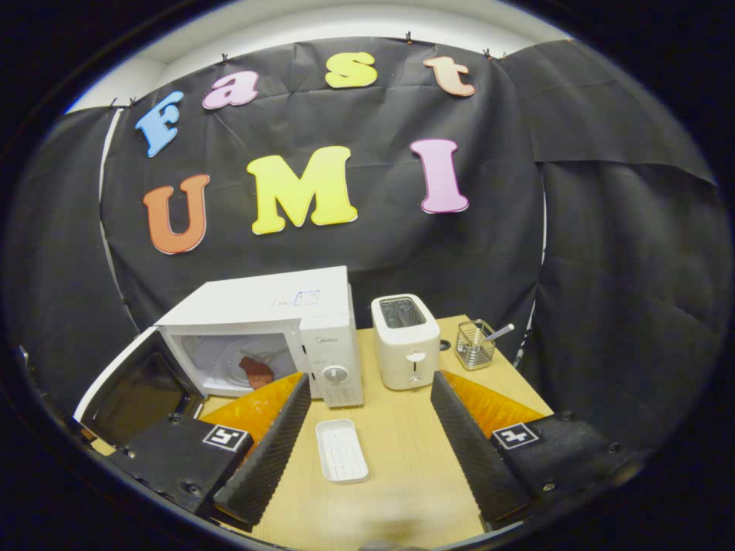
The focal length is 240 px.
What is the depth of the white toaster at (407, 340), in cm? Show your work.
Physical span ~ 12.1 cm
Edges: (378, 345), (439, 336)
Span in pixels = sqrt((439 - 378)**2 + (345 - 336)**2) = 62 px
Distance = focal length * physical span / span in pixels = 240 * 12.1 / 62 = 46.8 cm
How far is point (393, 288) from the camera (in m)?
0.849
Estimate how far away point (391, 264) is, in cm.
82.3
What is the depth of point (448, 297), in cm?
87.3
